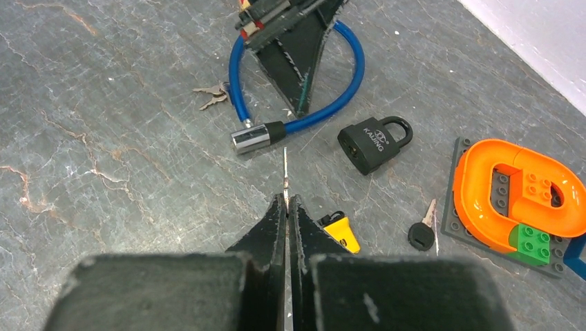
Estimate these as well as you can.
The black-headed key is the goal: which vertical direction on screen gets the black padlock there?
(1) down (2) up
(1) down
Does the black padlock measure more than 10 cm in width?
(1) No (2) Yes
(1) No
Picture the camera frozen in place: which way must the black-headed key move to reach the horizontal centre of the image?
(1) right (2) left
(2) left
